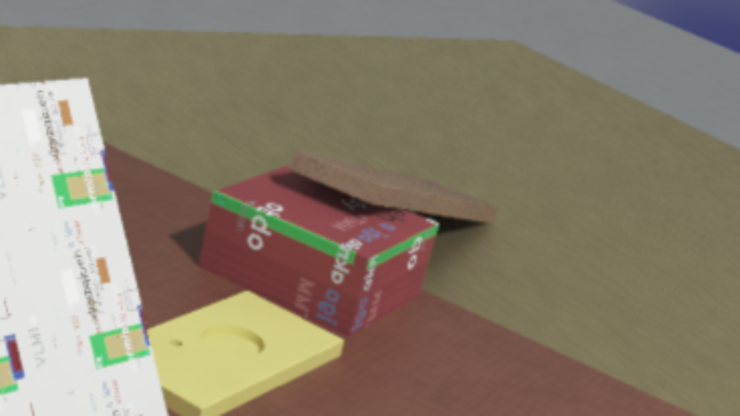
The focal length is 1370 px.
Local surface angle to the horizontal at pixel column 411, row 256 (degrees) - 90°
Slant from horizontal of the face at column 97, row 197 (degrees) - 55°
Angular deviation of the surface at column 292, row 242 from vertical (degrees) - 0°
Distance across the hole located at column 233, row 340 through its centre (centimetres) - 2.8 cm
